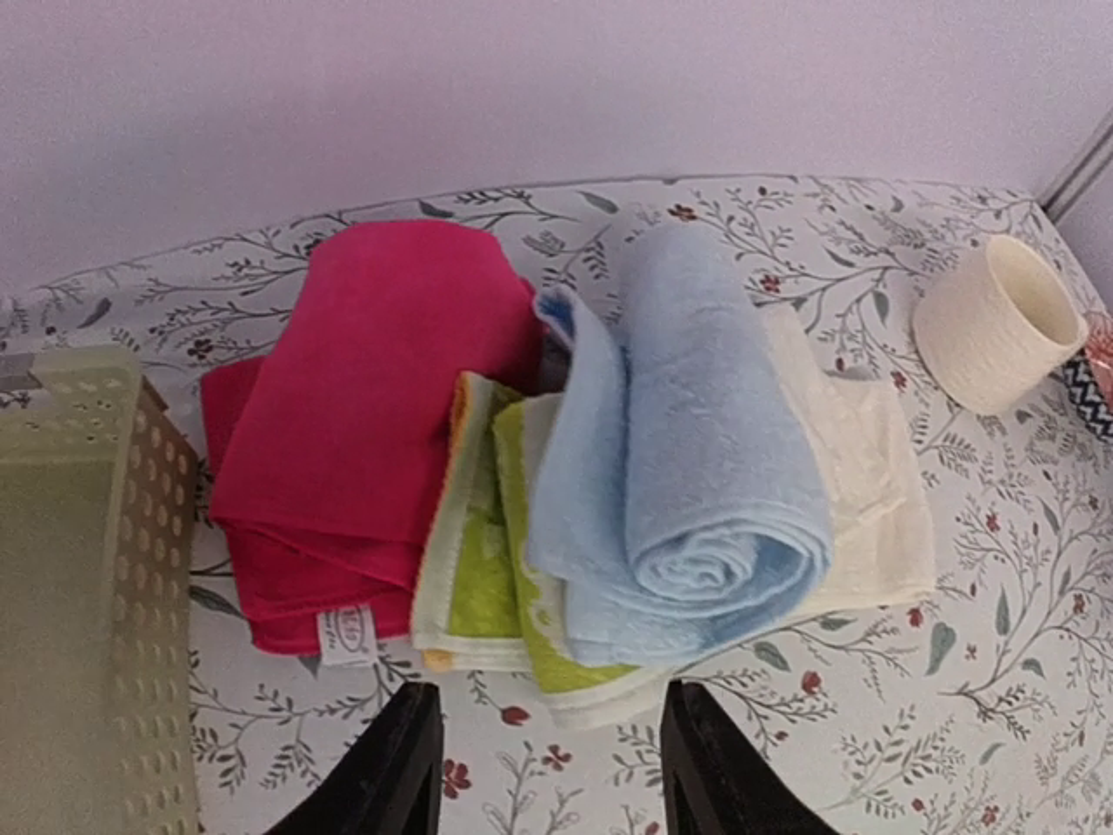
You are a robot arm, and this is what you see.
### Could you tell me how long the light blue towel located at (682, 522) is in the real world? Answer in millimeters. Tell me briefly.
Best guess, 141 millimetres.

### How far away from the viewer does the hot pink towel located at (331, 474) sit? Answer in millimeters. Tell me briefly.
About 215 millimetres from the camera.

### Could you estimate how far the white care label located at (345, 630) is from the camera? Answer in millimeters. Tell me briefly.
About 235 millimetres from the camera.

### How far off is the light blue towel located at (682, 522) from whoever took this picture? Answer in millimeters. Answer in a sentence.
It's 177 millimetres away.

